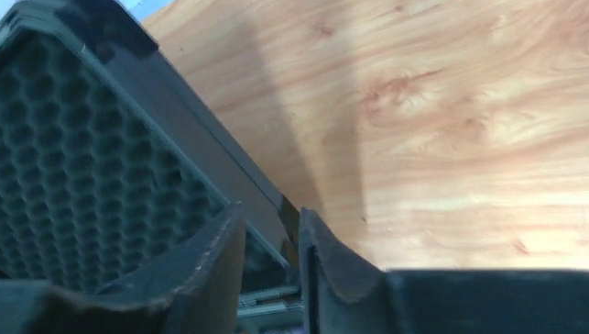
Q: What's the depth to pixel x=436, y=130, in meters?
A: 0.256 m.
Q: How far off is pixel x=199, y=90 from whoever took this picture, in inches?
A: 14.2 in.
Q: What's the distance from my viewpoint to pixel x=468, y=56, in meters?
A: 0.244 m.
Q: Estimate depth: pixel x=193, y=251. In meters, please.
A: 0.096 m.
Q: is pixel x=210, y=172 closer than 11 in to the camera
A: Yes.
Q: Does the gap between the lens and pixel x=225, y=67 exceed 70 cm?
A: No.
